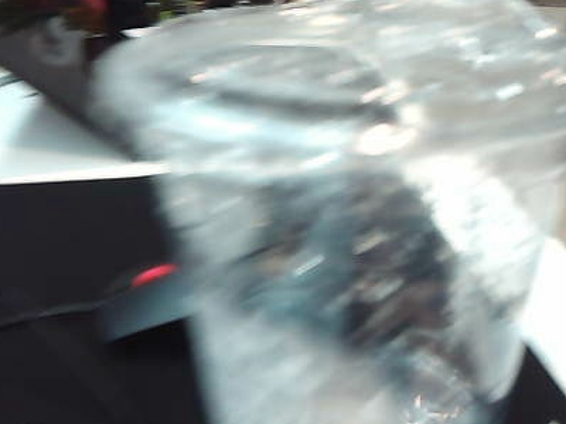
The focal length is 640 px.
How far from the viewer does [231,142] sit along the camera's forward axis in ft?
0.341

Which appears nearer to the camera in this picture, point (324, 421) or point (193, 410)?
point (324, 421)

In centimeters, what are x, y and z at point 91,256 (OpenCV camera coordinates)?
(-9.6, 2.2, 33.8)

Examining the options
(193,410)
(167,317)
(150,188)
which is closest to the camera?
(193,410)

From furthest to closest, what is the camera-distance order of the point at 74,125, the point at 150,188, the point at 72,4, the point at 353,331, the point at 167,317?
the point at 72,4 > the point at 74,125 > the point at 150,188 > the point at 167,317 > the point at 353,331

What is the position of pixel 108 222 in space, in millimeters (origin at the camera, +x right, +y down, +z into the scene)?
(-97, 6, 372)

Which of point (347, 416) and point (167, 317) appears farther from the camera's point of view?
point (167, 317)

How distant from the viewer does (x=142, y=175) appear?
0.432 meters

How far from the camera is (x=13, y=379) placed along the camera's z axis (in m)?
0.257

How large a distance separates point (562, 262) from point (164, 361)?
21.3 centimetres

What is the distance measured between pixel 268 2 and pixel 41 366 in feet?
2.826

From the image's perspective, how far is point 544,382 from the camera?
25.4 cm

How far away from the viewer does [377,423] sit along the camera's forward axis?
0.415 feet

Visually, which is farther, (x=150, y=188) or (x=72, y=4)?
(x=72, y=4)

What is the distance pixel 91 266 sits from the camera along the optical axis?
0.329 metres

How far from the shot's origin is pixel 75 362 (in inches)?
10.40

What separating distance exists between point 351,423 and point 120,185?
31.8cm

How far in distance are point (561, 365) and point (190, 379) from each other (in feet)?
0.500

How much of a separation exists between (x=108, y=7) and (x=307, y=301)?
2.319ft

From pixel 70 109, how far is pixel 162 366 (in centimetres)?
24.5

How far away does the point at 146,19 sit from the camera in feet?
2.548

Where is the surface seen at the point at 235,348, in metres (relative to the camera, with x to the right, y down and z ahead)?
(-0.009, 0.027, 0.129)

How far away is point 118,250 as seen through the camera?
13.51 inches
